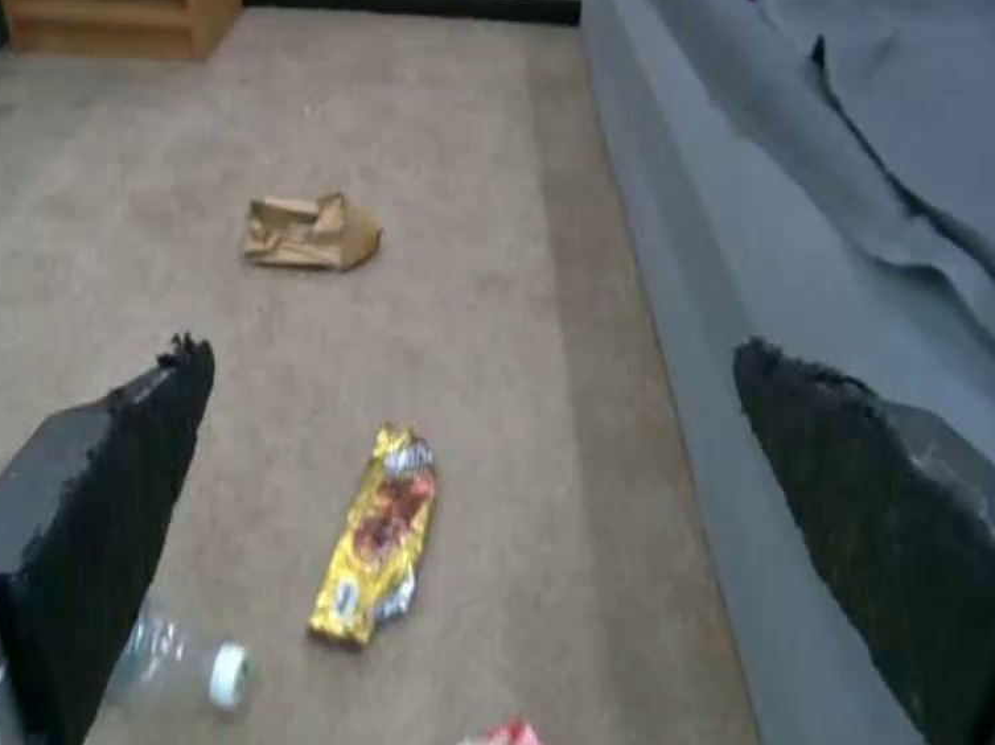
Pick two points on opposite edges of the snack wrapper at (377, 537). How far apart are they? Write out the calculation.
True size: about 7.3 cm
Edges: (345, 526), (422, 553)
Apparent size = sqrt((422 - 345)^2 + (553 - 526)^2) = 82 px
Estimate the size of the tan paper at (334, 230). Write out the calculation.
True size: about 18.3 cm
Edges: (245, 227), (383, 233)
Apparent size = sqrt((383 - 245)^2 + (233 - 227)^2) = 138 px
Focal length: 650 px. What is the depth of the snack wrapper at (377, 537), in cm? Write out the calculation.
Distance from the camera = focal length * true size / apparent size = 650 * 7.3 / 82 = 57.9 cm
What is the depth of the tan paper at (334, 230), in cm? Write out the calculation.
Distance from the camera = focal length * true size / apparent size = 650 * 18.3 / 138 = 86.2 cm
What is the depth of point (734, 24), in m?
0.583
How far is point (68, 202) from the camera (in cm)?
96.1
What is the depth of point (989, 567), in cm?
7.2
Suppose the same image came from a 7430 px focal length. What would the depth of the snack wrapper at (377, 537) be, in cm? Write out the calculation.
Distance from the camera = focal length * true size / apparent size = 7430 * 7.3 / 82 = 661.5 cm
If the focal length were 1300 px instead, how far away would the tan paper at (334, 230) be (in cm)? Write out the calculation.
Distance from the camera = focal length * true size / apparent size = 1300 * 18.3 / 138 = 172.4 cm
